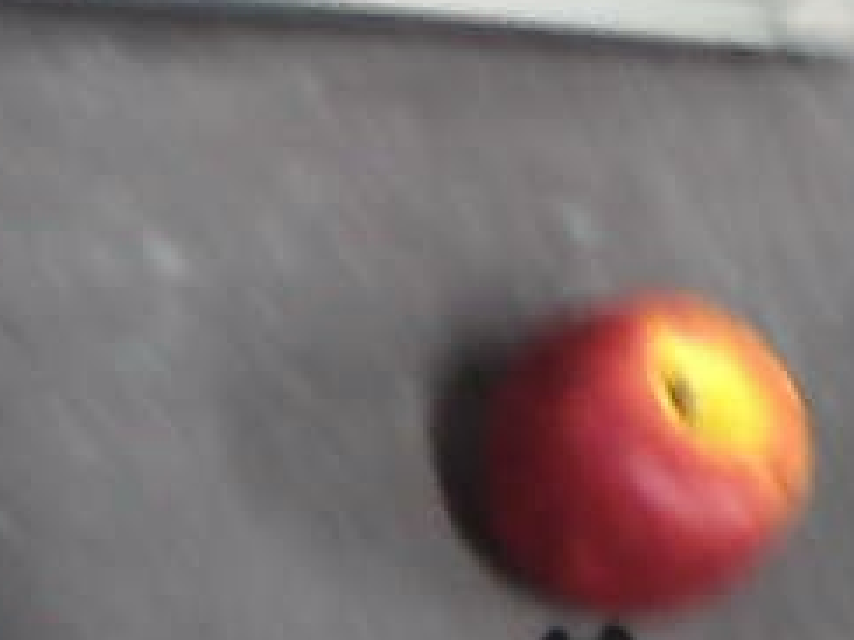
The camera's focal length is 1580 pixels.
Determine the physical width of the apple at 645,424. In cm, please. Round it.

~8 cm

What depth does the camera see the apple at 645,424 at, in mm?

~348 mm

